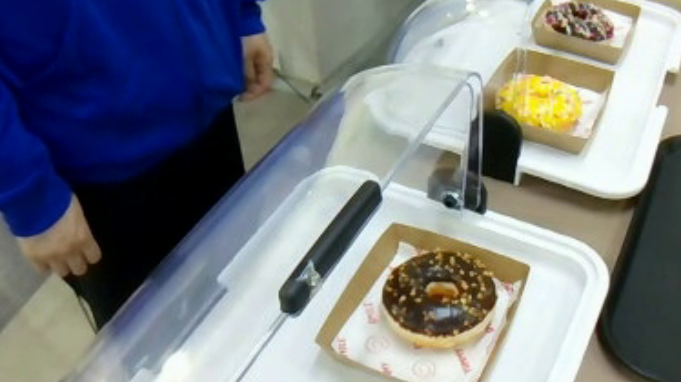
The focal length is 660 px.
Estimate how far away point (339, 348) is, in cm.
52.6
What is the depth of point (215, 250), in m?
0.374
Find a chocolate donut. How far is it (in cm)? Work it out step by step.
Location: (441, 291)
Edges: (383, 299), (496, 299)
Apparent size = 496 − 383 = 113 px
Real size ≈ 9.1 cm
Distance from the camera = focal length × real size / apparent size = 660 × 9.1 / 113 = 53.2 cm
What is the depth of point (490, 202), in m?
0.639
